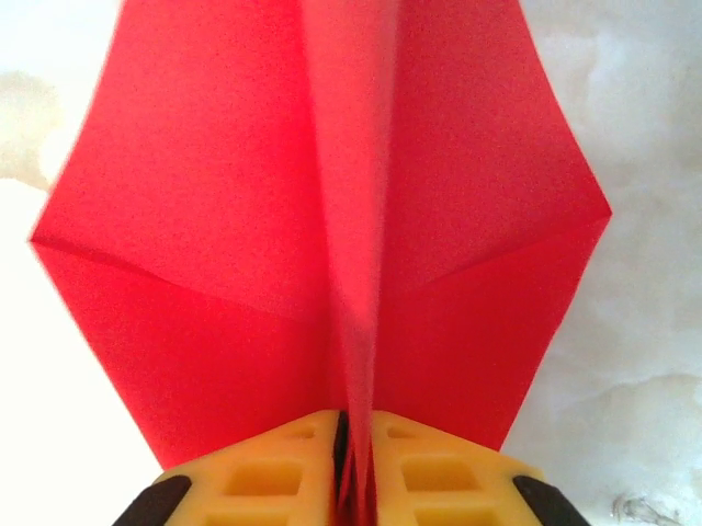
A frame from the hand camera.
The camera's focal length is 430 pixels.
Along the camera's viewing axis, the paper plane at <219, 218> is 8.9 cm out.
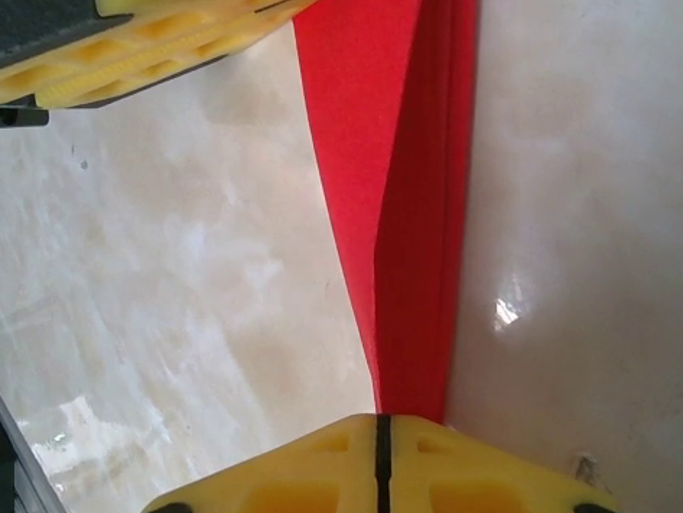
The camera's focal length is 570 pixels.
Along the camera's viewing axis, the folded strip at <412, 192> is 9.0 cm out.
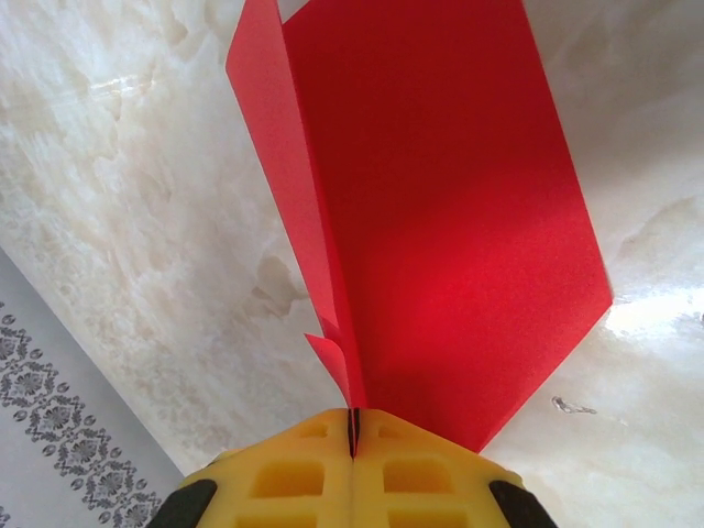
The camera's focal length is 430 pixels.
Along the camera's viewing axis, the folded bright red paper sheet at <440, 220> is 11.9 cm out.
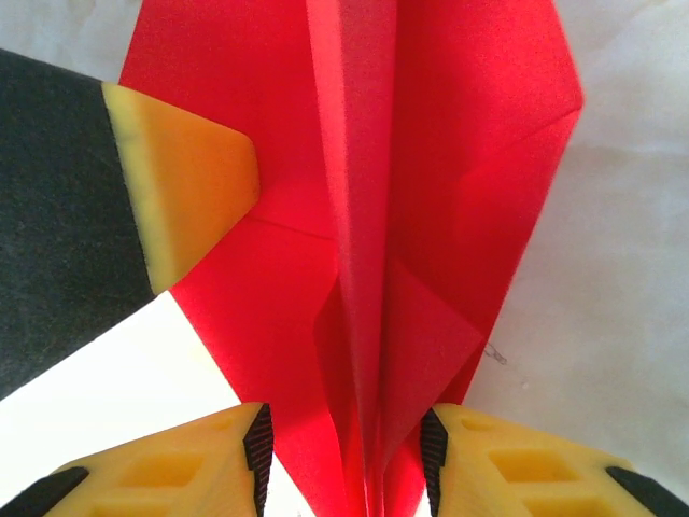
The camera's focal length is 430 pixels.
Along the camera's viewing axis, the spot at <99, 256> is 6.8 cm out.
